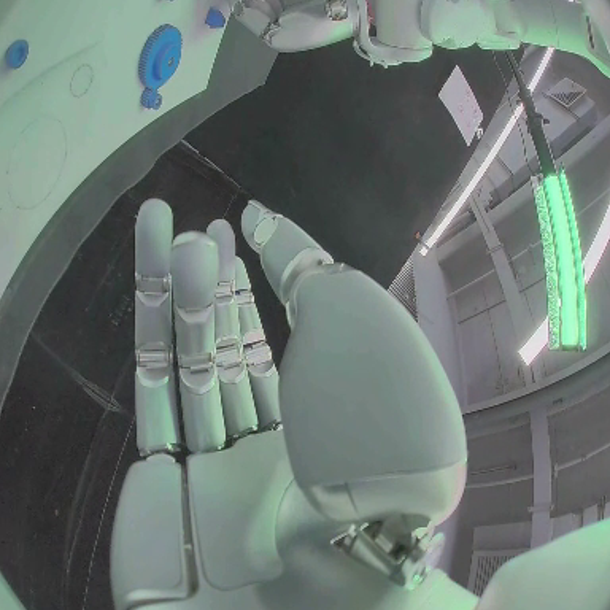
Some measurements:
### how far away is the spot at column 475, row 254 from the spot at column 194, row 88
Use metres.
Around 3.170 metres

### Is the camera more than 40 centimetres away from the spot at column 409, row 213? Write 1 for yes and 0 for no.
1

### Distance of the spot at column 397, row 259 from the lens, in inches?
Around 44.8 inches

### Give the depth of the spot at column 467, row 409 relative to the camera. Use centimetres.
Around 152.5 centimetres

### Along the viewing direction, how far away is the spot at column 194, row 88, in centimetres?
Around 24.5 centimetres

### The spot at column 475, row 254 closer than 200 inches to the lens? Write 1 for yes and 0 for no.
1

